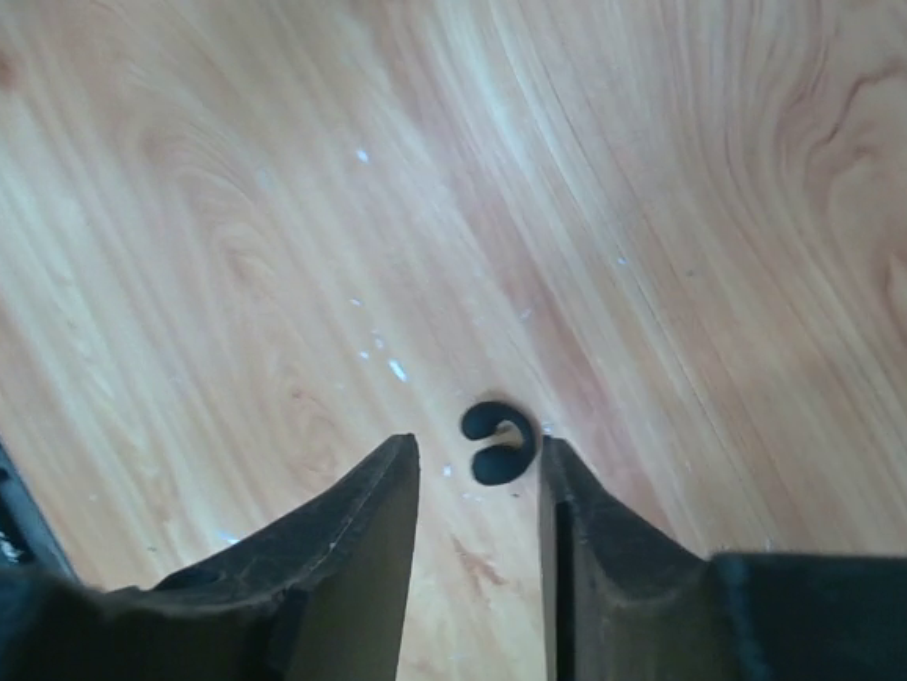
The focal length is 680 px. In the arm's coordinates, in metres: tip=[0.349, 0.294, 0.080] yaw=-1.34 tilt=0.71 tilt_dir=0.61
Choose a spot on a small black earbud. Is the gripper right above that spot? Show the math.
Small black earbud: pixel (501, 462)
Spot straight below the gripper: (545, 383)
Offset right in the image: about -0.015 m
Offset up in the image: about -0.027 m
Image right, in the arm's axes = (cos(yaw), sin(yaw)) = (cos(-1.34), sin(-1.34)) = (0.229, -0.973)
Image up, in the arm's axes = (-sin(yaw), cos(yaw)) = (0.973, 0.229)
Move = offset right * image right + offset up * image up = -0.015 * (0.229, -0.973) + (-0.027) * (0.973, 0.229) = (-0.030, 0.008) m
Goal = tip + move = (0.349, 0.294) + (-0.030, 0.008) = (0.319, 0.302) m
Length of the move = sqrt((-0.030)^2 + 0.008^2) = 0.031 m
Lined up (within 0.02 m)? 0.031 >= 0.02, so no
